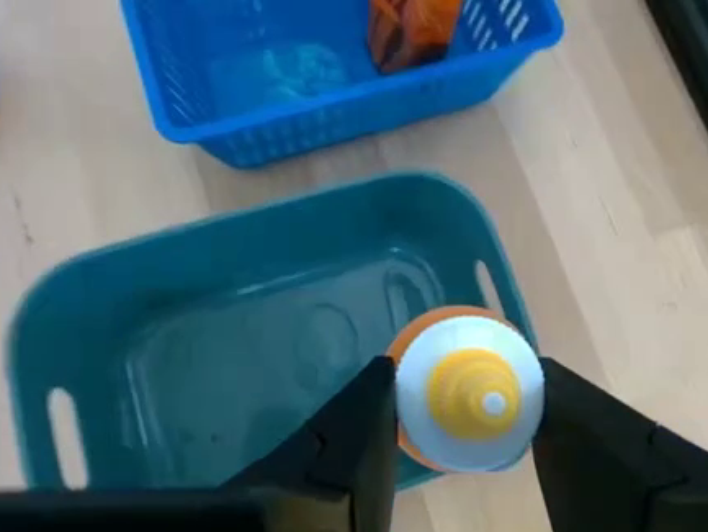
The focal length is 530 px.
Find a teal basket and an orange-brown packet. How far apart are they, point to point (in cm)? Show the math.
Teal basket: pixel (77, 354), depth ≈ 18.1 cm
Orange-brown packet: pixel (419, 27), depth ≈ 20.6 cm
Offset across the image ≈ 17.1 cm
Depth offset = 20.6 − 18.1 = 2.5 cm
Total distance = √(offset across the image² + depth offset²) = √(17.1² + 2.5²) = 17.3 cm
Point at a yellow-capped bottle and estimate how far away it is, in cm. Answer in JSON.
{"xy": [468, 390], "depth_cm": 8.7}
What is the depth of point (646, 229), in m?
0.251
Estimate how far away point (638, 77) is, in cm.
26.7
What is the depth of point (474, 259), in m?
0.195
